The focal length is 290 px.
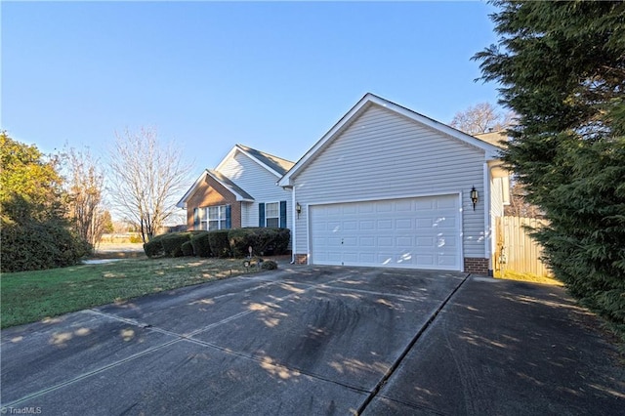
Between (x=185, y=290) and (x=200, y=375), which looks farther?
(x=185, y=290)

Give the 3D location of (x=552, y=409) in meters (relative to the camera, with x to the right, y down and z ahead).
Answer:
(1.95, 1.64, 2.36)

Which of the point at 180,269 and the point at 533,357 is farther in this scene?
the point at 180,269

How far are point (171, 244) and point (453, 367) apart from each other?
15402 millimetres

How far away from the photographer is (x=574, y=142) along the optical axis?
364 cm

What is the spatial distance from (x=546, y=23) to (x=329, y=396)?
4437 millimetres

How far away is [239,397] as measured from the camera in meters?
2.58

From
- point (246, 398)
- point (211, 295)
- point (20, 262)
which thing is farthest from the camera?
point (20, 262)

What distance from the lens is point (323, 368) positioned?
3.09m

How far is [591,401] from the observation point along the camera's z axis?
8.05ft

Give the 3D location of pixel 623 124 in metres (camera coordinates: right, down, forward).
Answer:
(2.52, -0.68, 2.35)

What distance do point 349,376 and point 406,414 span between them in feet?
2.35

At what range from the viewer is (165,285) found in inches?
282

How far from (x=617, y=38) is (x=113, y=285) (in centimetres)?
980

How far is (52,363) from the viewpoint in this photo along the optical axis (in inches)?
133

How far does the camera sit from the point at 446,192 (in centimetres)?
888

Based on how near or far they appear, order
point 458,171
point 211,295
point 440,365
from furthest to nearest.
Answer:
point 458,171 > point 211,295 > point 440,365

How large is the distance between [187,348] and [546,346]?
175 inches

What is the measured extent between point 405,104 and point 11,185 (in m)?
17.7

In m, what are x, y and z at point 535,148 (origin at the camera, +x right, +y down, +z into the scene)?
(4.04, -1.07, 5.25)

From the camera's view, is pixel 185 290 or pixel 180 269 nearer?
pixel 185 290

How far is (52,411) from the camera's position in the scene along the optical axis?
2480mm

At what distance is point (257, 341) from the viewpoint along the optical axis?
382 centimetres
